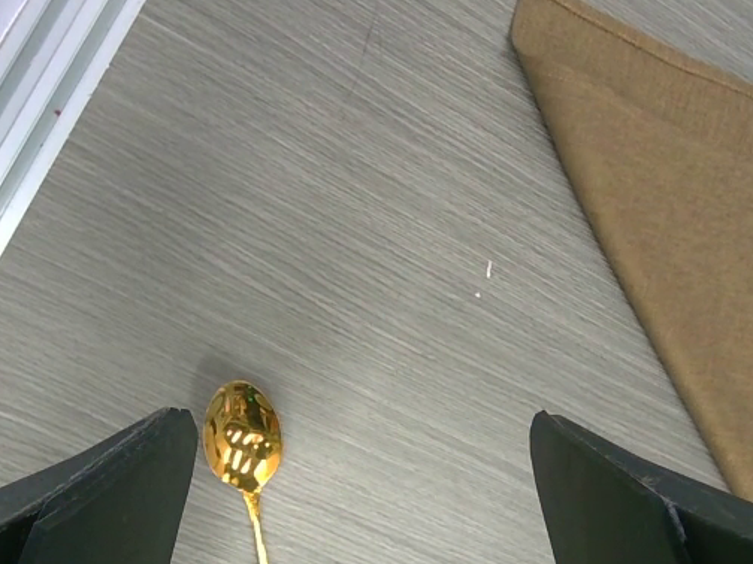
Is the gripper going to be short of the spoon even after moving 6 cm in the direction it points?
yes
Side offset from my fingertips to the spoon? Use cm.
That's 6.2 cm left.
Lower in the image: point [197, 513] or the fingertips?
Point [197, 513] is lower in the image.
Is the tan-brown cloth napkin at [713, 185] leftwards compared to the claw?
no
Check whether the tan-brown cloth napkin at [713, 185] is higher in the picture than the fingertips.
Yes.
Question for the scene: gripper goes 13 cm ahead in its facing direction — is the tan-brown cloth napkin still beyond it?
yes
